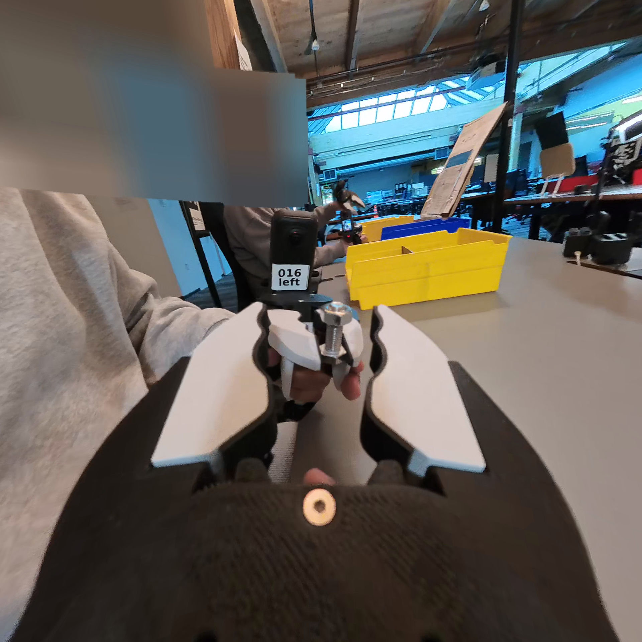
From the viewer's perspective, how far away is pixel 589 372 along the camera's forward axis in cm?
28.2

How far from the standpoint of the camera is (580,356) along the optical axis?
0.307 m

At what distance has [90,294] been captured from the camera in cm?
26.9

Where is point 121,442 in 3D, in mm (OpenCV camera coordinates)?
(-48, 29, 65)

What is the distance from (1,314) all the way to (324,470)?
258mm

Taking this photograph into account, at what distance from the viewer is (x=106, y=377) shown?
268 millimetres

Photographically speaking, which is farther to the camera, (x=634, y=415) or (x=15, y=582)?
(x=634, y=415)

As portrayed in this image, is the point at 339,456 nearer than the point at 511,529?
No

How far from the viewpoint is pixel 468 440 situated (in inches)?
2.66

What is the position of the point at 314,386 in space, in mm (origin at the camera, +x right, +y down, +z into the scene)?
(-6, 59, 241)

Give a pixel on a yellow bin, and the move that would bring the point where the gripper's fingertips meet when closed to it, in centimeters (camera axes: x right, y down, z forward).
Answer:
(427,267), offset (19.7, -9.1, 35.1)

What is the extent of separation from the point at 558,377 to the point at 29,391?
46.4cm

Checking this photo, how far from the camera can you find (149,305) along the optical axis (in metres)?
0.385

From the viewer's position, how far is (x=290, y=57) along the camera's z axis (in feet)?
14.416

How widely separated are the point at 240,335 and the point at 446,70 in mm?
6992

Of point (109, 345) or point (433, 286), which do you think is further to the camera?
point (433, 286)

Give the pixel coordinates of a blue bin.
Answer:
(417, 225)

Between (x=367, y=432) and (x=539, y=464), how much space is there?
40 millimetres

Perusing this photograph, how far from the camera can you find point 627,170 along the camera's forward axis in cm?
200.8
